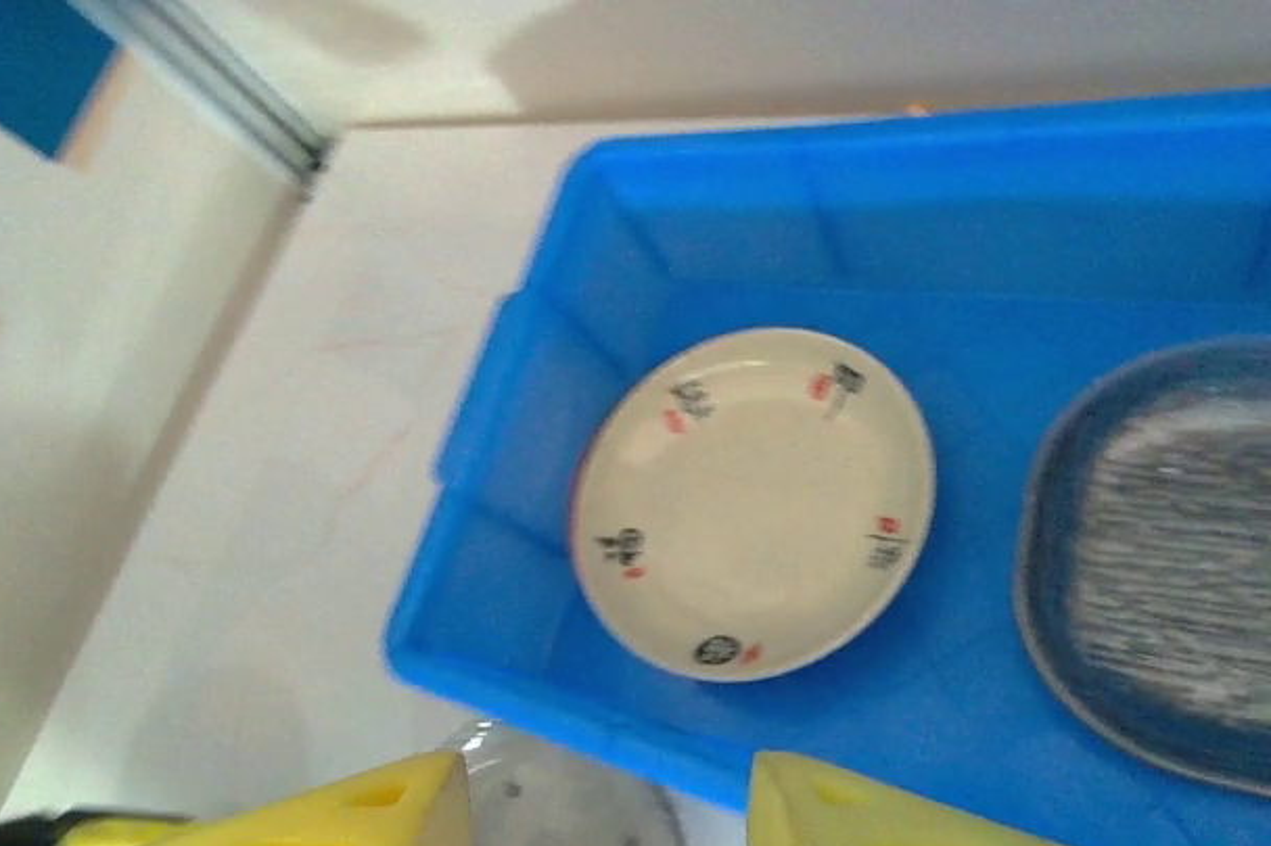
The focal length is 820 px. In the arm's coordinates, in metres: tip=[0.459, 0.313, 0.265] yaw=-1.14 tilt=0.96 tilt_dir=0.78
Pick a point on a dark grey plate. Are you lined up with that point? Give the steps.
Dark grey plate: at (1142, 575)
Going straight down, the gripper lands at: (905, 841)
Offset right in the image ≈ 0.090 m
Offset up in the image ≈ 0.081 m
Image right, in the arm's axes = (cos(yaw), sin(yaw)) = (cos(-1.14), sin(-1.14)) = (0.418, -0.909)
Image up, in the arm's axes = (-sin(yaw), cos(yaw)) = (0.909, 0.418)
Move = offset right * image right + offset up * image up = 0.090 * (0.418, -0.909) + 0.081 * (0.909, 0.418) = (0.111, -0.048) m
New position = tip + move = (0.459, 0.313) + (0.111, -0.048) = (0.570, 0.265) m
Length of the move = sqrt(0.111^2 + (-0.048)^2) = 0.121 m
Lined up (within 0.02 m)? 0.121 >= 0.02, so no
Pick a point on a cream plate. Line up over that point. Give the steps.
Cream plate: at (757, 485)
Going straight down, the gripper lands at: (905, 841)
Offset right in the image ≈ -0.038 m
Offset up in the image ≈ 0.140 m
Image right, in the arm's axes = (cos(yaw), sin(yaw)) = (cos(-1.14), sin(-1.14)) = (0.418, -0.909)
Image up, in the arm's axes = (-sin(yaw), cos(yaw)) = (0.909, 0.418)
Move = offset right * image right + offset up * image up = -0.038 * (0.418, -0.909) + 0.140 * (0.909, 0.418) = (0.111, 0.093) m
New position = tip + move = (0.459, 0.313) + (0.111, 0.093) = (0.570, 0.406) m
Length of the move = sqrt(0.111^2 + 0.093^2) = 0.145 m
Lined up before the move (within 0.02 m)? 0.145 >= 0.02, so no
